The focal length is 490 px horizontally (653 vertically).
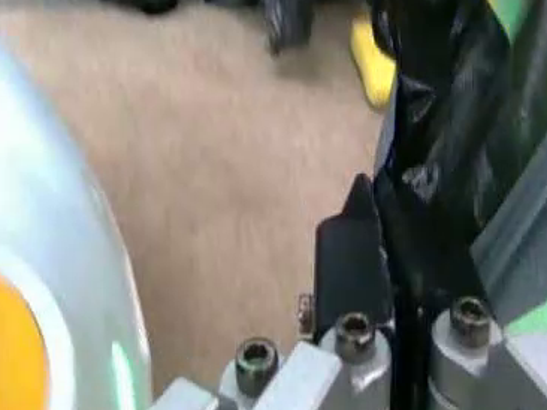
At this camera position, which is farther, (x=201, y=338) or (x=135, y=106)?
(x=135, y=106)

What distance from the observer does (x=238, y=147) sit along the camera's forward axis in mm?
553

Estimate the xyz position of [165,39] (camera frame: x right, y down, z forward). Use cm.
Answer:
(-13.7, -16.0, 63.8)

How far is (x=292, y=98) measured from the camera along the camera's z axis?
0.607 meters

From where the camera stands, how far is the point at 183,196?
51.0cm

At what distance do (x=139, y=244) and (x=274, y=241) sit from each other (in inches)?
5.04

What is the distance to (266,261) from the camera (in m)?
0.476

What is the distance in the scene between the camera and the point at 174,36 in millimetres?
644

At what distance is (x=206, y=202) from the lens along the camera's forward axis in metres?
0.508

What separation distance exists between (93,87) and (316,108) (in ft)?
0.855

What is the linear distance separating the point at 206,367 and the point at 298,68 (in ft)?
1.100

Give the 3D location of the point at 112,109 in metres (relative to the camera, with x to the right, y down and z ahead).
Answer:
(-0.179, -0.081, 0.565)

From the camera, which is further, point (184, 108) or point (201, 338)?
point (184, 108)

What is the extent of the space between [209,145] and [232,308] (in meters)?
0.161

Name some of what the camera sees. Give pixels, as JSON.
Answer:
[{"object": "bag", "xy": [450, 154]}]

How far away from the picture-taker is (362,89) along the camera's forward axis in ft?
2.071

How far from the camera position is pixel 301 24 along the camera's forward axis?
59.3 centimetres
